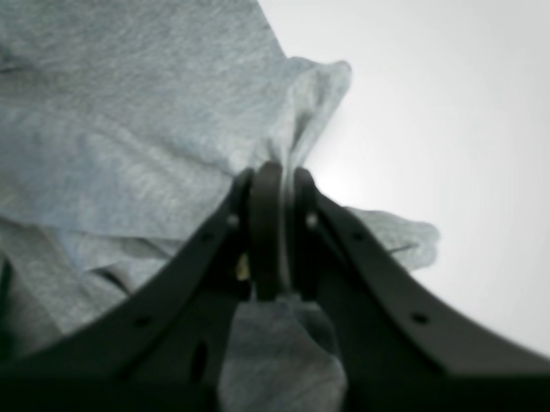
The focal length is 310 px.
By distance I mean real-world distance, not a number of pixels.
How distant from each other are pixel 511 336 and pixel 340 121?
0.17 m

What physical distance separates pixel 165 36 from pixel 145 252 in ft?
0.37

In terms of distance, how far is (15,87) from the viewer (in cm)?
16.0

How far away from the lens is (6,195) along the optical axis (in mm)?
155

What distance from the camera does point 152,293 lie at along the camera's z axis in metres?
0.07

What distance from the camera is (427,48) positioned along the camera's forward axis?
0.19 meters

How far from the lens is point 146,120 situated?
6.16 inches

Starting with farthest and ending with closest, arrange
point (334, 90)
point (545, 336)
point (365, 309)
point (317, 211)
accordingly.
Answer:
point (545, 336)
point (334, 90)
point (317, 211)
point (365, 309)

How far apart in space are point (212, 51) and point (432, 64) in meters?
0.13

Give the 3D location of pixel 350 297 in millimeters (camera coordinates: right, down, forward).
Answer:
(18, 22, 74)

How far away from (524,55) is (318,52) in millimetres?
126

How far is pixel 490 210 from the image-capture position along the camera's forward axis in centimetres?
18.5

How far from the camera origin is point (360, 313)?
7.0 centimetres

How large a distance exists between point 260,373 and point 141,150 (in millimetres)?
128

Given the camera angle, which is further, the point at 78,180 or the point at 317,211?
the point at 78,180

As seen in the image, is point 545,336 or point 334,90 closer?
point 334,90

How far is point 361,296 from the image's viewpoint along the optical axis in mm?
69

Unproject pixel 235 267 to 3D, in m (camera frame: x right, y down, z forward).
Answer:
(-0.011, 0.018, 0.090)

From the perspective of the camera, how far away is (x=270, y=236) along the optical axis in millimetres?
94

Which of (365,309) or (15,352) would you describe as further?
(15,352)

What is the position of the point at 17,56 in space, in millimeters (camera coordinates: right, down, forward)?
(-127, -74, 158)

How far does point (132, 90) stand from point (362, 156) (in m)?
0.13

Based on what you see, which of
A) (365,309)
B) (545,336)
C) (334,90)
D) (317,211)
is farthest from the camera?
(545,336)
